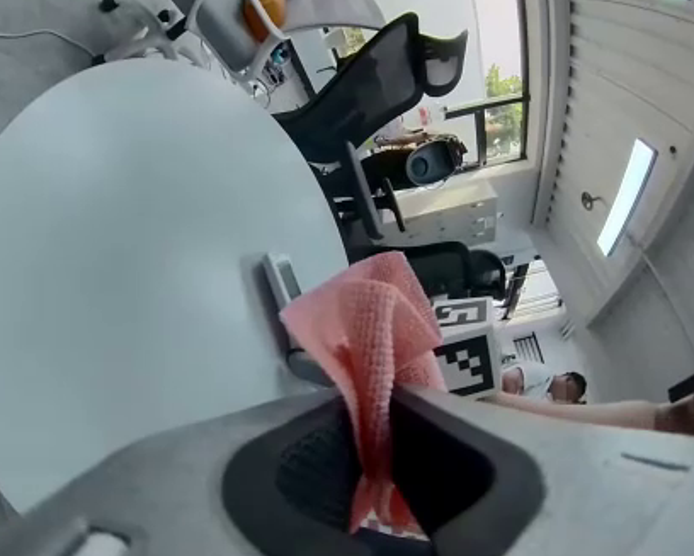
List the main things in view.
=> Pink cloth, gripper, white table, office chairs, black-and-white markers, windows, ceiling light, people
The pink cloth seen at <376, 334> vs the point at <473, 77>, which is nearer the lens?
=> The pink cloth seen at <376, 334>
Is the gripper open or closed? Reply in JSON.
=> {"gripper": "closed"}
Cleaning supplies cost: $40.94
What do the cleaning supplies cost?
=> $40.94
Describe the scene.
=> A gripper holds a pink textured cloth beside a smooth white table in a bright office. Black office chairs, windows and a lit ceiling panel are in the background, and the view is tilted sideways. A person with dark hair is visible at the lower right, near black-and-white square markers.
